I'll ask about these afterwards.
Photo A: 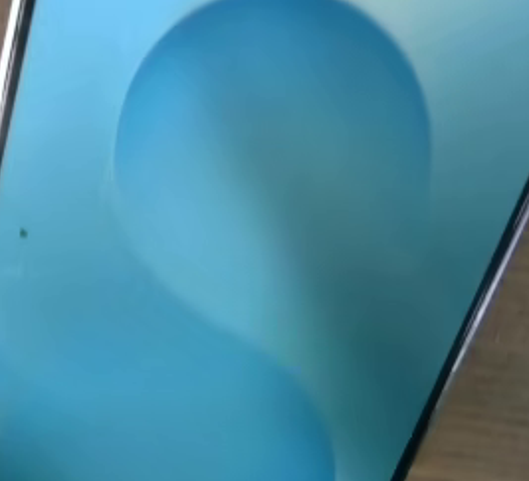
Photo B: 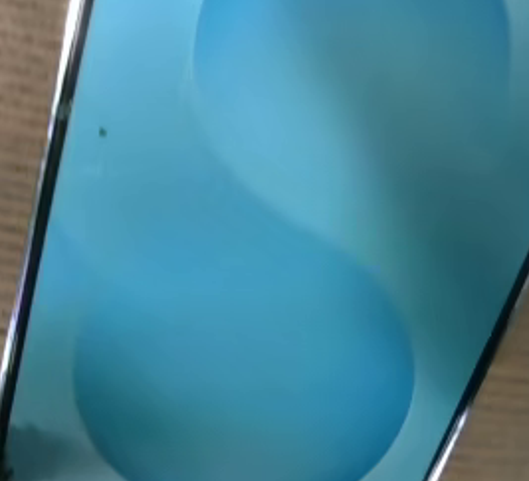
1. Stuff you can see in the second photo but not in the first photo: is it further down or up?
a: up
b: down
b
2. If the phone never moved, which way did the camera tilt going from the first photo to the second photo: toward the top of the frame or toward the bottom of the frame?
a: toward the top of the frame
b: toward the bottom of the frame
b
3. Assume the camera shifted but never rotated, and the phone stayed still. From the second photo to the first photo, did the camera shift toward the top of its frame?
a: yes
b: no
a
